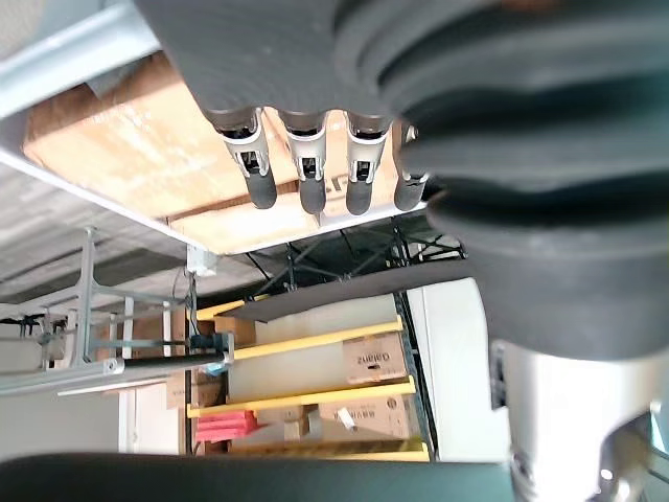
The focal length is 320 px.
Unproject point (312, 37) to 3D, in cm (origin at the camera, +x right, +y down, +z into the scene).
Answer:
(-0.8, -5.1, 7.2)

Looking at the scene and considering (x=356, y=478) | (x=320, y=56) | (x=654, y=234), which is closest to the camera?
(x=654, y=234)

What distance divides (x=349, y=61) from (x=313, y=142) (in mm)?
71

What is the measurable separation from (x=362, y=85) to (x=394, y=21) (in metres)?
0.023

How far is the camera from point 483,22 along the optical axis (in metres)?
0.054

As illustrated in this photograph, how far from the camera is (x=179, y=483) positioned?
138 mm

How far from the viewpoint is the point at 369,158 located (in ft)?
0.528

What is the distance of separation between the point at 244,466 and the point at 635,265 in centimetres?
16.9

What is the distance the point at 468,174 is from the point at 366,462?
0.161 m

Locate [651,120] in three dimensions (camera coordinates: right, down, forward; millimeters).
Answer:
(49, -23, 50)

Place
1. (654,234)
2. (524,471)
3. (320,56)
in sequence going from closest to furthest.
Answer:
1. (654,234)
2. (320,56)
3. (524,471)

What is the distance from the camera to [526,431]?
0.334ft

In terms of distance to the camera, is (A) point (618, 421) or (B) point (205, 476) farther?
(B) point (205, 476)

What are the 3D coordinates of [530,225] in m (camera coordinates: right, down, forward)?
(0.039, -0.008, 0.067)

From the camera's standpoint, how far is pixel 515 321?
0.088m

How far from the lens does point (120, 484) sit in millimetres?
135

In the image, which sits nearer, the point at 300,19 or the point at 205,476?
the point at 300,19

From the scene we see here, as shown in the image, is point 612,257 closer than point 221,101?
Yes

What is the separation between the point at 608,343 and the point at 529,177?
46 mm

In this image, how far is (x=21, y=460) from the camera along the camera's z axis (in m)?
0.143

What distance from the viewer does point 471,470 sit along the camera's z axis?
16.9cm

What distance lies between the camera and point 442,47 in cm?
6.1
